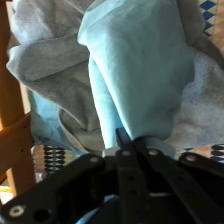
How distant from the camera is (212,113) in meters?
0.674

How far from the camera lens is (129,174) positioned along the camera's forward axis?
0.101 metres

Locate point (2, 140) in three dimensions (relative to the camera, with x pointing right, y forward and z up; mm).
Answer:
(-347, 695, -92)

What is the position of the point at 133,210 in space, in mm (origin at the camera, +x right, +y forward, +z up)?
(7, 78, -33)

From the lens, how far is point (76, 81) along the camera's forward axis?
0.677 metres

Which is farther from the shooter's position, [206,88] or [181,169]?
[206,88]

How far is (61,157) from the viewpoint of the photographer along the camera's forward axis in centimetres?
93.7

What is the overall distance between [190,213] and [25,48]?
2.097 ft

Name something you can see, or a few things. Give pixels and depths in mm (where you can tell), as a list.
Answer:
- grey towel (216, 106): 650 mm
- pillowcase (138, 68)

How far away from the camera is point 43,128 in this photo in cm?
81.3

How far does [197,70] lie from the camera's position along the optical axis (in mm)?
632

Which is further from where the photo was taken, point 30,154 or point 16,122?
point 30,154

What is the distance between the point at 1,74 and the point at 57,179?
2.333ft

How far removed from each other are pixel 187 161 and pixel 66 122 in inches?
25.40

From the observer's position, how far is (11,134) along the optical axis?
2.412 ft

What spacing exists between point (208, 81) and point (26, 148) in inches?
25.29

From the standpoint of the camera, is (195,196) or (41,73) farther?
(41,73)

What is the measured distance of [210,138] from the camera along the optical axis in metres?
0.709
